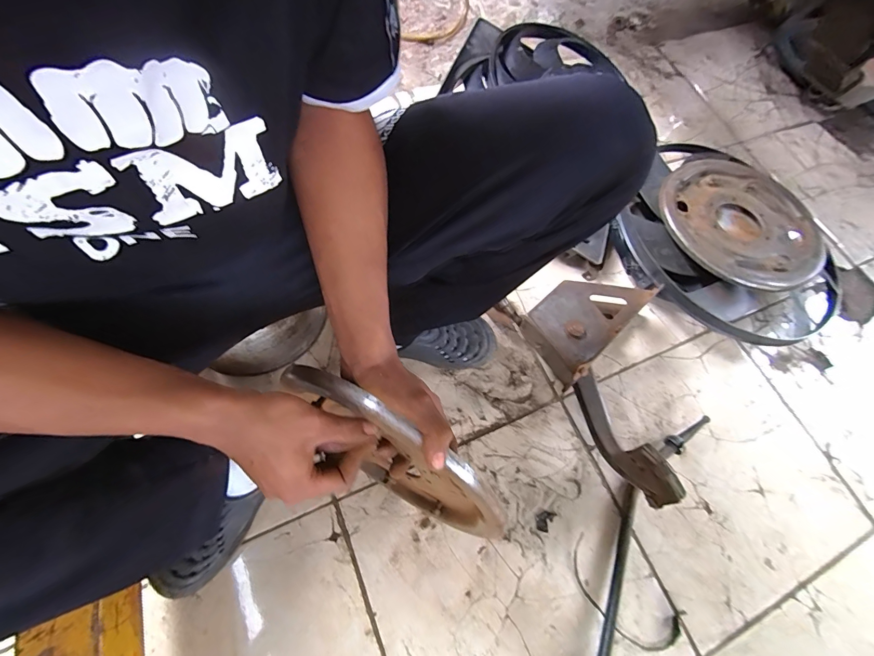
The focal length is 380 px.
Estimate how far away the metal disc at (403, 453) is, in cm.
44.4
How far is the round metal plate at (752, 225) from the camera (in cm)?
70.7
